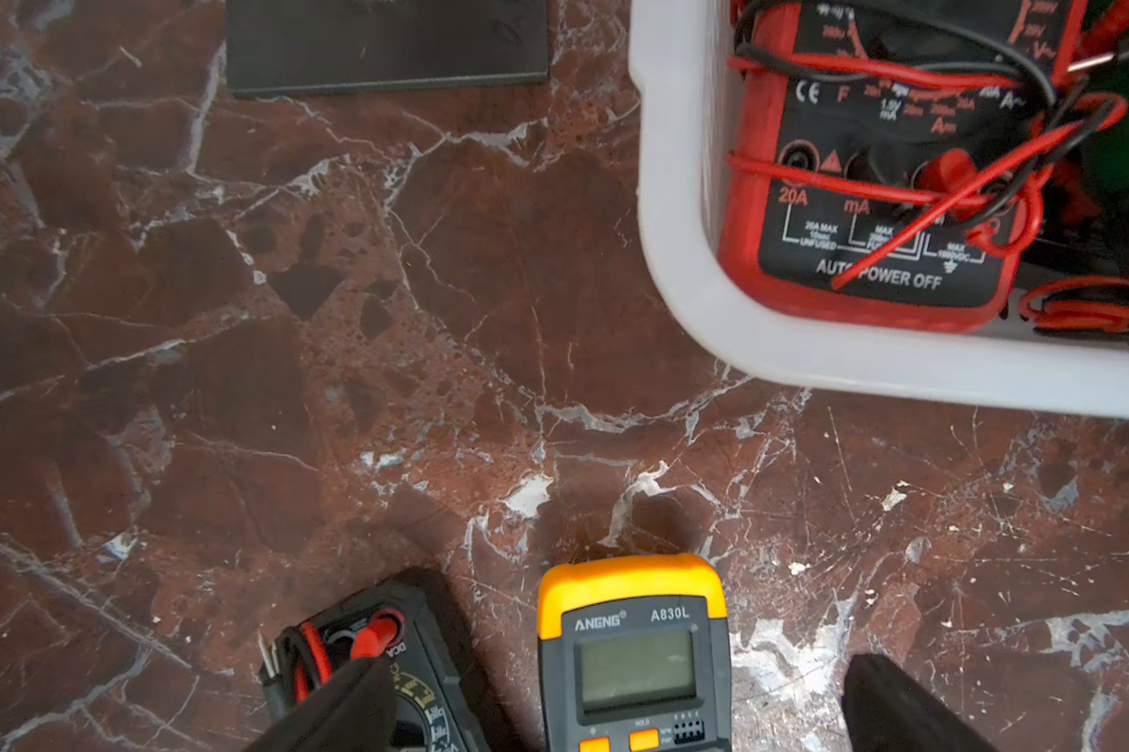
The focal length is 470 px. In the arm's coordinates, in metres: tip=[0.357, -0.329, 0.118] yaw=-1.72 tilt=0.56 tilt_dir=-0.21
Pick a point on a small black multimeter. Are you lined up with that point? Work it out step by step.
Small black multimeter: at (631, 615)
Where the gripper would land: (609, 586)
Offset right in the picture ≈ 0.008 m
Offset up in the picture ≈ -0.010 m
Picture right, in the arm's axes = (cos(yaw), sin(yaw)) = (cos(-1.72), sin(-1.72)) = (-0.149, -0.989)
Picture up, in the arm's axes = (-sin(yaw), cos(yaw)) = (0.989, -0.149)
Move = offset right * picture right + offset up * picture up = 0.008 * (-0.149, -0.989) + (-0.010) * (0.989, -0.149) = (-0.011, -0.006) m
Target = tip + move = (0.357, -0.329) + (-0.011, -0.006) = (0.346, -0.335) m
Distance to move = sqrt((-0.011)^2 + (-0.006)^2) = 0.013 m
Lined up (within 0.02 m)? 0.013 < 0.02, so yes
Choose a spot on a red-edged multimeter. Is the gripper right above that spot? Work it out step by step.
Red-edged multimeter: at (866, 130)
Where the gripper would land: (609, 586)
Offset right in the picture ≈ 0.070 m
Offset up in the picture ≈ 0.126 m
Picture right, in the arm's axes = (cos(yaw), sin(yaw)) = (cos(-1.72), sin(-1.72)) = (-0.149, -0.989)
Picture up, in the arm's axes = (-sin(yaw), cos(yaw)) = (0.989, -0.149)
Move = offset right * picture right + offset up * picture up = 0.070 * (-0.149, -0.989) + 0.126 * (0.989, -0.149) = (0.114, -0.088) m
Target = tip + move = (0.357, -0.329) + (0.114, -0.088) = (0.471, -0.417) m
Distance to move = sqrt(0.114^2 + (-0.088)^2) = 0.144 m
Lined up (within 0.02 m)? 0.144 >= 0.02, so no
